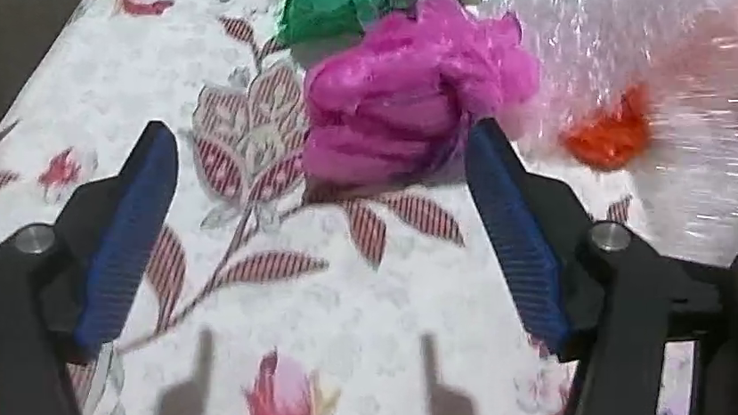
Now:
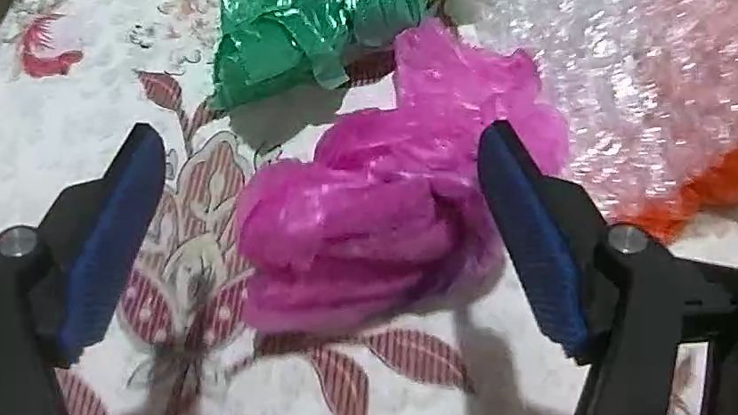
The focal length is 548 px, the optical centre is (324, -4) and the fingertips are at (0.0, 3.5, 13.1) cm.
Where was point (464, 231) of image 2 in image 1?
[459, 111]
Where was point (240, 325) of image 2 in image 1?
[293, 184]
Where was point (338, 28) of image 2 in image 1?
out of view
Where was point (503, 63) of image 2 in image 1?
[495, 23]
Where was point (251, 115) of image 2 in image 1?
[307, 48]
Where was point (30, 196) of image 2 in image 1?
[130, 95]
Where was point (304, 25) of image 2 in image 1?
out of view
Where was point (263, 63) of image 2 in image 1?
[324, 1]
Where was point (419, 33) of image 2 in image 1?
[435, 0]
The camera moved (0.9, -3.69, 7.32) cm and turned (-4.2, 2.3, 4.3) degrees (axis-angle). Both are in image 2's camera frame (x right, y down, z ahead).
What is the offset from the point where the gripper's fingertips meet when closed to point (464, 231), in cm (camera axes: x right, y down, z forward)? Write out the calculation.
Same point in image 1: (459, 111)
Lens distortion: too large to triangulate
Depth by eye ≈ 13.0 cm
Right of the camera ≈ 3.7 cm
Down from the camera ≈ 6.1 cm
From the fingertips = (right, down, depth) − fingertips = (3.7, 6.1, 13.0) − (0.0, 3.5, 13.1) = (3.7, 2.6, -0.1) cm
Between the fingers? no
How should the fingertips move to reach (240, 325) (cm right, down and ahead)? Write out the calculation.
Same point in image 1: (293, 184)
Lens distortion: too large to triangulate
Depth by eye ≈ 14.0 cm
Right of the camera ≈ -2.5 cm
Down from the camera ≈ 9.8 cm
From the fingertips = (right, down, depth) − fingertips = (-2.5, 9.8, 14.0) − (0.0, 3.5, 13.1) = (-2.5, 6.3, 0.9) cm
Between the fingers? no
